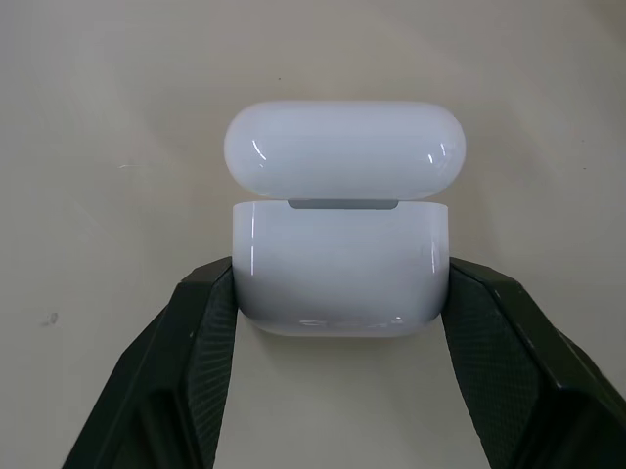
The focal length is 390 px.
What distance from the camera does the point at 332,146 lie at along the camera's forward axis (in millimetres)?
75

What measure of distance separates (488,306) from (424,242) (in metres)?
0.019

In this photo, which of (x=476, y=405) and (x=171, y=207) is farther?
(x=171, y=207)

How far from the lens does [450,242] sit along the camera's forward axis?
102 millimetres

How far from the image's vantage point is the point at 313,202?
0.082m

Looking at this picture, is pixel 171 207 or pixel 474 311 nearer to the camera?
pixel 474 311

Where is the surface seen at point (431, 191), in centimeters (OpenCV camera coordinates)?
(2.4, -0.9, 7.8)

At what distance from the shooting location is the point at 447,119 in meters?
0.078

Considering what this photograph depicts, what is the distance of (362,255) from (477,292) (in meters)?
0.024

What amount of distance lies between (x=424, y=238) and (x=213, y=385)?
5.2 cm

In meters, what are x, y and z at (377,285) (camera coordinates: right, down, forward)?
(0.014, 0.011, 0.083)

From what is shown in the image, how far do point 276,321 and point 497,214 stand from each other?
0.065 meters

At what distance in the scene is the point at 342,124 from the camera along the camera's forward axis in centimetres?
7.5

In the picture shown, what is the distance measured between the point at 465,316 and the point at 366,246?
25 millimetres

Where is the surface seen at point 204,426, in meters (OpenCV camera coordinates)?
(-0.019, 0.033, 0.066)

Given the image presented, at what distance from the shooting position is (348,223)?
0.272 feet

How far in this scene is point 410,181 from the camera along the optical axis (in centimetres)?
7.6

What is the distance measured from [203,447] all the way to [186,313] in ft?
0.076

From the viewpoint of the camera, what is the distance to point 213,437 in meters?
0.071

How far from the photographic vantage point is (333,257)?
3.26 inches
